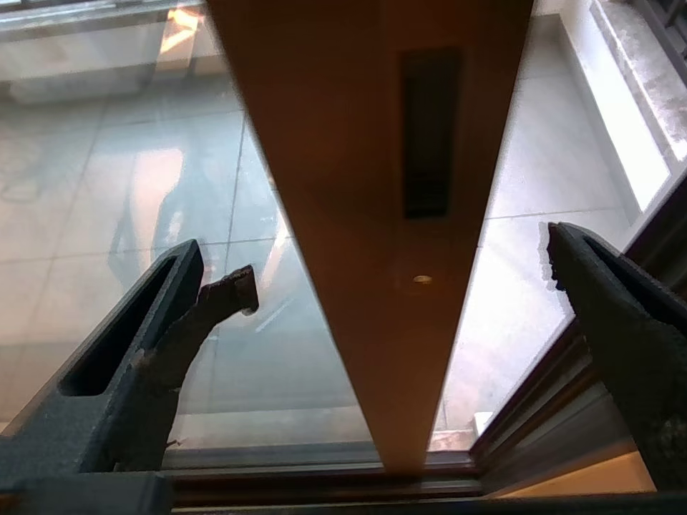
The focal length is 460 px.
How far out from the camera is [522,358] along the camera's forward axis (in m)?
1.27

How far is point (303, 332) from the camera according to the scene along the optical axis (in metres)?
1.40

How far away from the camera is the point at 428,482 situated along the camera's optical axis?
1157 mm

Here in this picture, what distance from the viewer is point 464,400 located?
124.6cm

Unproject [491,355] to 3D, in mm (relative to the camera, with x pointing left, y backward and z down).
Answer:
(-416, -1296, 277)

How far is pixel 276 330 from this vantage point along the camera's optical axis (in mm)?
1405

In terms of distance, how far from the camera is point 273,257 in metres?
1.53

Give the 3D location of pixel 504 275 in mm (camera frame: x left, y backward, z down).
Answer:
(-490, -1406, 54)

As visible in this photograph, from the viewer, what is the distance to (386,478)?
3.666ft

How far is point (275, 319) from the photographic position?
142.4 centimetres

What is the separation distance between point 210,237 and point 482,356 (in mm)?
957

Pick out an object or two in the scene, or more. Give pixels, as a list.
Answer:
- small brass screw (421, 280)
